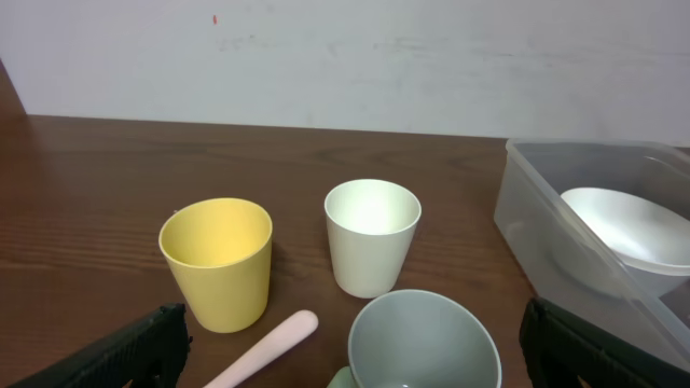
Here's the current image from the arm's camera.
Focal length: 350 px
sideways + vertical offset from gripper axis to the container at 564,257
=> right by 6.6 inches / down by 3.5 inches
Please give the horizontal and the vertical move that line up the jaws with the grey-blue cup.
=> right by 1.8 inches / down by 4.3 inches
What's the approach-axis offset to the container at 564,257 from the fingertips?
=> 5.9 inches
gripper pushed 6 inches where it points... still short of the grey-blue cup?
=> no
